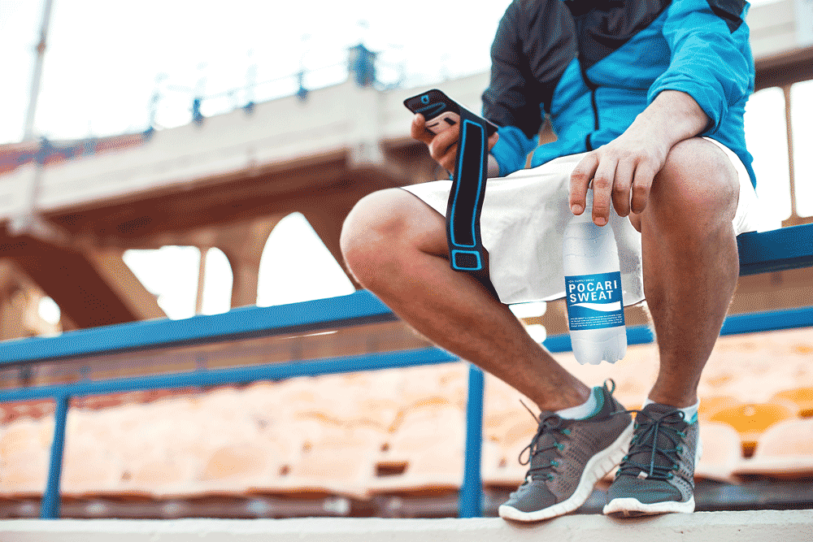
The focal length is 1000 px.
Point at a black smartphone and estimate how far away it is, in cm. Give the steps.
Position in the image: (440, 110)
Edges: (404, 100), (496, 130)
Span in the image = √((496 − 404)² + (130 − 100)²) = 97 px
Real span ≈ 12.6 cm
Distance = focal length × real span ÷ span in the image = 1000 × 12.6 ÷ 97 = 129.9 cm
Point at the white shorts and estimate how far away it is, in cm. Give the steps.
Position in the image: (545, 220)
Edges: (403, 188), (762, 223)
Span in the image = √((762 − 403)² + (223 − 188)²) = 361 px
Real span ≈ 46.2 cm
Distance = focal length × real span ÷ span in the image = 1000 × 46.2 ÷ 361 = 128.0 cm
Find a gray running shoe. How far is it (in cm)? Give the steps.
Position in the image: (569, 460)
Edges: (514, 518), (619, 403)
Span in the image = √((619 − 514)² + (518 − 403)²) = 156 px
Real span ≈ 19.4 cm
Distance = focal length × real span ÷ span in the image = 1000 × 19.4 ÷ 156 = 124.4 cm
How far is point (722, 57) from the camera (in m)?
1.192
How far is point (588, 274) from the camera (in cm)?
116.1
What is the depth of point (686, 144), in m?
1.125
